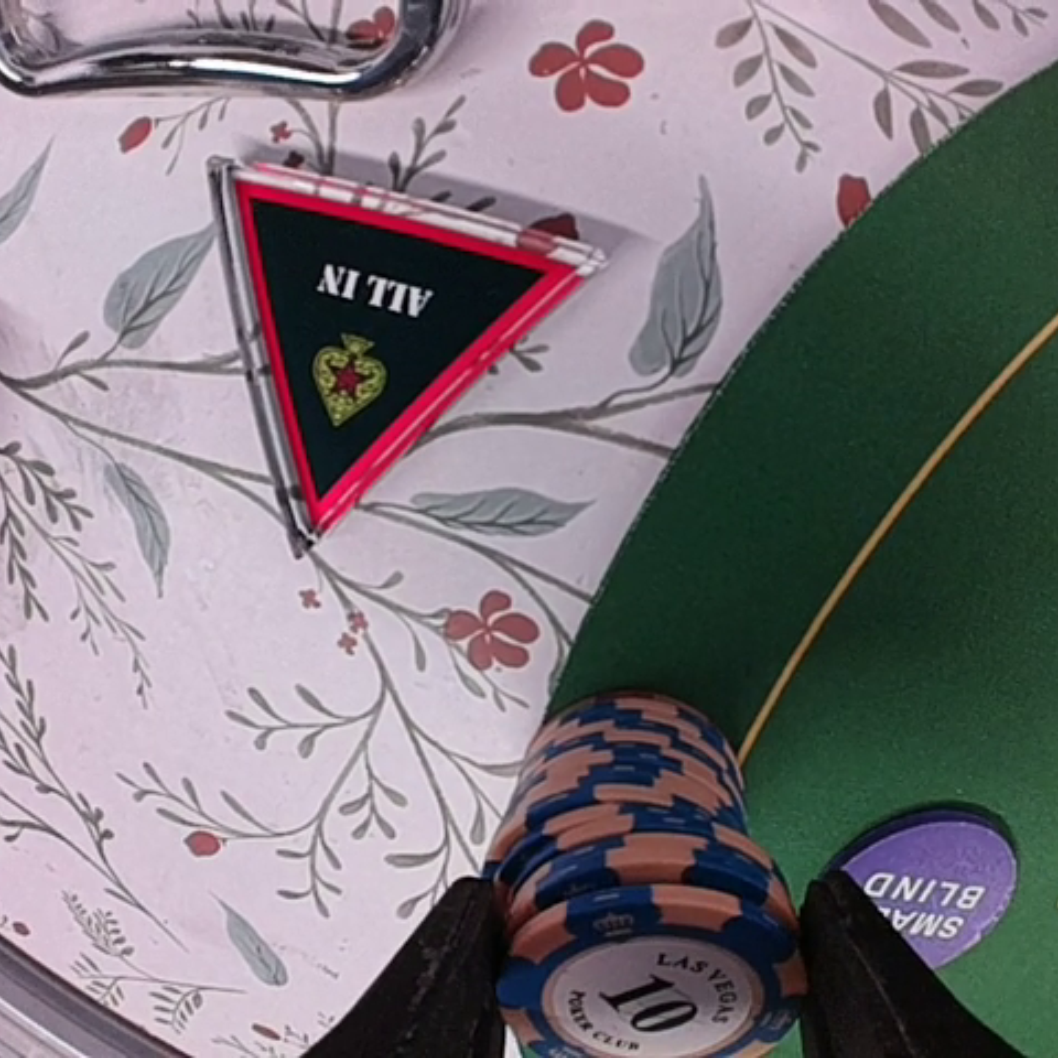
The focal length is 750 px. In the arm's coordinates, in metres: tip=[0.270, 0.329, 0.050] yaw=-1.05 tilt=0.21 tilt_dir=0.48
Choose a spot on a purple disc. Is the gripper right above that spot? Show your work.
Purple disc: pixel (937, 871)
Where the gripper would land: (650, 909)
Gap right in the image ≈ 0.059 m
Gap up in the image ≈ -0.029 m, after correcting for the viewing angle (in raw pixels, the point is above the landing spot)
Image right, in the arm's axes = (cos(yaw), sin(yaw)) = (cos(-1.05), sin(-1.05)) = (0.498, -0.867)
Image up, in the arm's axes = (-sin(yaw), cos(yaw)) = (0.867, 0.498)
Move = gap right · image right + gap up · image up = 0.059 · (0.498, -0.867) + (-0.029) · (0.867, 0.498) = (0.004, -0.066) m
New position = tip + move = (0.270, 0.329) + (0.004, -0.066) = (0.274, 0.263) m
Distance to move = √(0.004² + (-0.066)²) = 0.066 m
Lined up (within 0.02 m)? 0.066 ≥ 0.02, so no
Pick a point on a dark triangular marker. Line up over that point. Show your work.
Dark triangular marker: pixel (380, 298)
Where the gripper would land: (650, 909)
Gap right in the image ≈ -0.040 m
Gap up in the image ≈ 0.083 m
Image right, in the arm's axes = (cos(yaw), sin(yaw)) = (cos(-1.05), sin(-1.05)) = (0.498, -0.867)
Image up, in the arm's axes = (-sin(yaw), cos(yaw)) = (0.867, 0.498)
Move = gap right · image right + gap up · image up = -0.040 · (0.498, -0.867) + 0.083 · (0.867, 0.498) = (0.052, 0.076) m
New position = tip + move = (0.270, 0.329) + (0.052, 0.076) = (0.322, 0.405) m
Distance to move = √(0.052² + 0.076²) = 0.092 m
Lined up before moving (within 0.02 m)? 0.092 ≥ 0.02, so no
